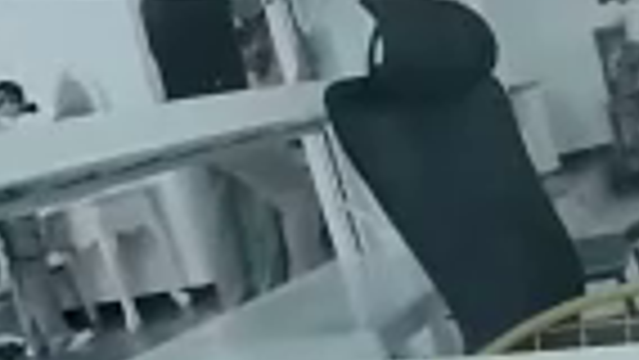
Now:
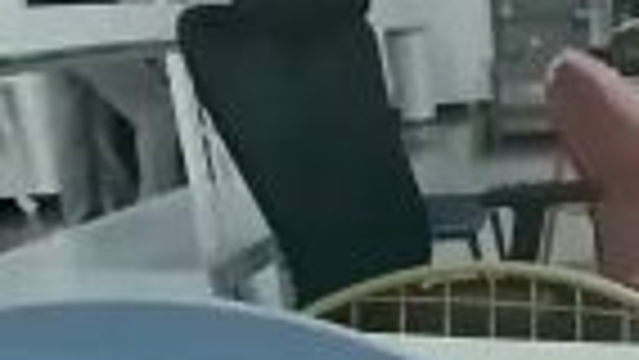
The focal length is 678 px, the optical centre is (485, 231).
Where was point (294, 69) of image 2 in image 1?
[434, 132]
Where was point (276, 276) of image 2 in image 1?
[437, 330]
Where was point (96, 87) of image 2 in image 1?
[239, 177]
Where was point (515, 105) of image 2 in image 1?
[637, 144]
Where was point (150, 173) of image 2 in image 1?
[299, 252]
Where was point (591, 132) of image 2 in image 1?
out of view
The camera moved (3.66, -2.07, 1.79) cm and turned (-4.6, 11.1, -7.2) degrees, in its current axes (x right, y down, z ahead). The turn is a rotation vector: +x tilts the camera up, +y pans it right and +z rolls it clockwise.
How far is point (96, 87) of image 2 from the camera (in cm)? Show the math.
Same point in image 1: (239, 177)
Lens distortion: too large to triangulate
Depth by eye ≈ 204.8 cm
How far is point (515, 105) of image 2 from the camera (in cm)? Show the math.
Same point in image 1: (637, 144)
Lens distortion: small
Corrected for the turn = (637, 144) rotated by (4.6, -11.1, 7.2) degrees = (517, 102)
Disparity in y = 102 - 105 = -3 px, too small to triangulate
Depth by eye ≈ 526.5 cm
